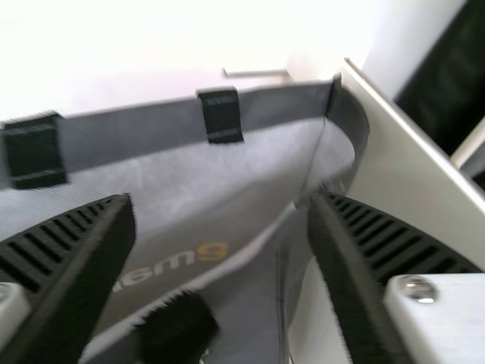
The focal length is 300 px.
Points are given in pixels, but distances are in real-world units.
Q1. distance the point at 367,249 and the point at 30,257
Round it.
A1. Looks like 9 cm.

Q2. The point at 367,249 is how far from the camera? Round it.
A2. Close to 8 cm.

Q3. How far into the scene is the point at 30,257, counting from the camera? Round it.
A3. The depth is 8 cm.

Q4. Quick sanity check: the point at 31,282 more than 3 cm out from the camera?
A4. yes

